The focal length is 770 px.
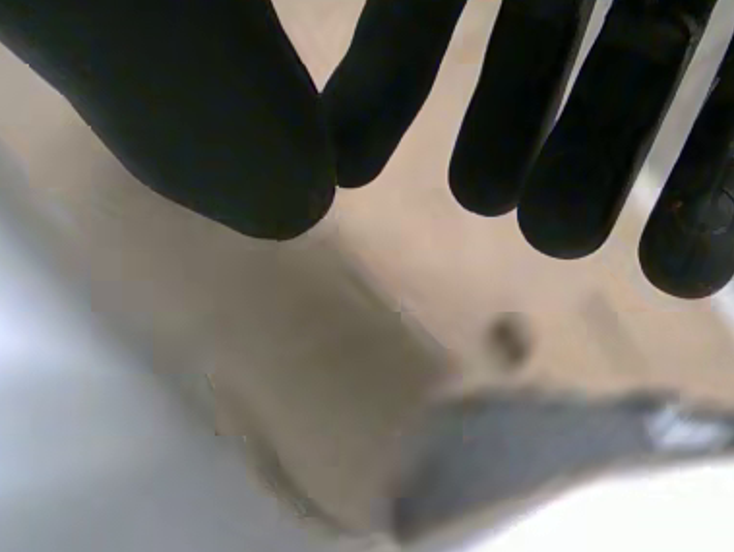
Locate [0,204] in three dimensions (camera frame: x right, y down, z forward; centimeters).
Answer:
(-9.1, -1.8, 20.2)

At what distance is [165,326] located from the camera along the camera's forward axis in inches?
8.07

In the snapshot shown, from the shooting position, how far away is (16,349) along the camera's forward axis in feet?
0.585

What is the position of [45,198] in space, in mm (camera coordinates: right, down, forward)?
(-84, -20, 211)

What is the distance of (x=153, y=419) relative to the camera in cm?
18.6

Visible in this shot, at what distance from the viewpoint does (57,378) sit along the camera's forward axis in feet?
0.588

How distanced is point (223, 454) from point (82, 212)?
3.03 inches

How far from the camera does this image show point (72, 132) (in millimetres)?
231

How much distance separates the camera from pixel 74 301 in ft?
0.641

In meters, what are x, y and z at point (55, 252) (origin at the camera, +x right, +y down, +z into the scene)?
(-0.078, -0.006, 0.201)

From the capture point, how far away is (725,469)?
1.165 ft

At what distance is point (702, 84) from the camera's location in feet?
1.934

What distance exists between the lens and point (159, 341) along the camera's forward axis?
20.1 centimetres
